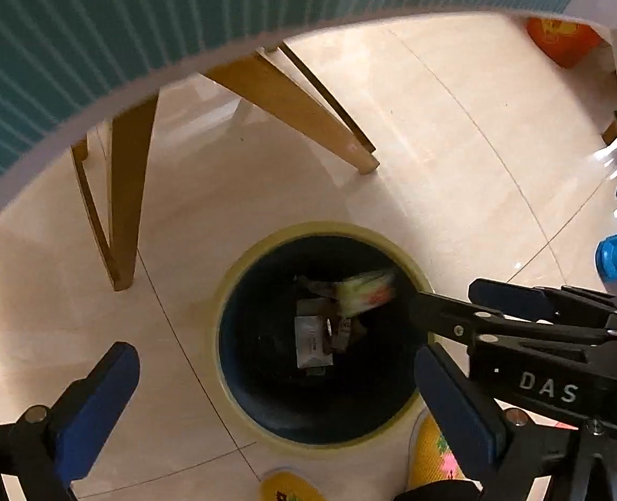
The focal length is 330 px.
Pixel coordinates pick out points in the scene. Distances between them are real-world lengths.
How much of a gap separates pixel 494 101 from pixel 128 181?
0.814 meters

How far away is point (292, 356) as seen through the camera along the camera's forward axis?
0.462 metres

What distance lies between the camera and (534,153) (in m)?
0.642

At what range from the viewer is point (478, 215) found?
1.942 ft

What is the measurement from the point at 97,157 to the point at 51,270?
0.848 feet

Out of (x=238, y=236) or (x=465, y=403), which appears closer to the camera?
(x=465, y=403)

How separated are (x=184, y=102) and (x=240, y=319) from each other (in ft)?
1.643

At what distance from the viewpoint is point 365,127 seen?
61.6 centimetres

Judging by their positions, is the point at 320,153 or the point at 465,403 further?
the point at 320,153

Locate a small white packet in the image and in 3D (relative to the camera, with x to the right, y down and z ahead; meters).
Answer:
(313, 341), at (0.008, 0.127, 0.446)

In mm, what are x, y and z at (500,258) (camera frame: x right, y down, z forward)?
(387, 15, 577)

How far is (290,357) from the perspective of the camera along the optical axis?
1.515 feet

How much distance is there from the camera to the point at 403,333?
1.220 feet

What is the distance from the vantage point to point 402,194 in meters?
0.589

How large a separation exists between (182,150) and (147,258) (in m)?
0.221

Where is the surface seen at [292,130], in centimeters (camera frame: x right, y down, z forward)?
(-2.8, -23.3, 60.5)

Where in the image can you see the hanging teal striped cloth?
(73, 21)

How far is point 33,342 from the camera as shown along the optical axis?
0.485m

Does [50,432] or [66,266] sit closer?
[50,432]

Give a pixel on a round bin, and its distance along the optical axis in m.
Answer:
(230, 288), 0.296 m
